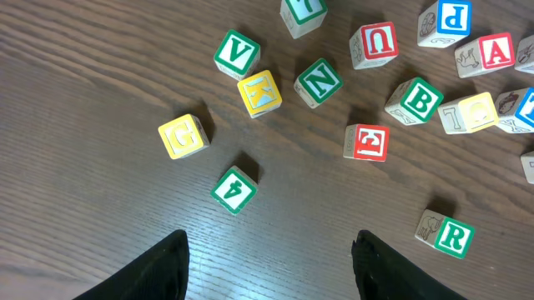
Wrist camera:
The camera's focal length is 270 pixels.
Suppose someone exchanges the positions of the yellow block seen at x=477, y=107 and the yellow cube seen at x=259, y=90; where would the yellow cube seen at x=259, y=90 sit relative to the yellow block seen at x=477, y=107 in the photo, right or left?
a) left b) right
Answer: b
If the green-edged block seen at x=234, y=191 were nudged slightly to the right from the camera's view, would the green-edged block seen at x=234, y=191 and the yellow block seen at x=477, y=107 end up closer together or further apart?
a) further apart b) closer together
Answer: b
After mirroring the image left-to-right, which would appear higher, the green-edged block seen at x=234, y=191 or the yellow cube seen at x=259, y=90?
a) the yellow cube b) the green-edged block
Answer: a
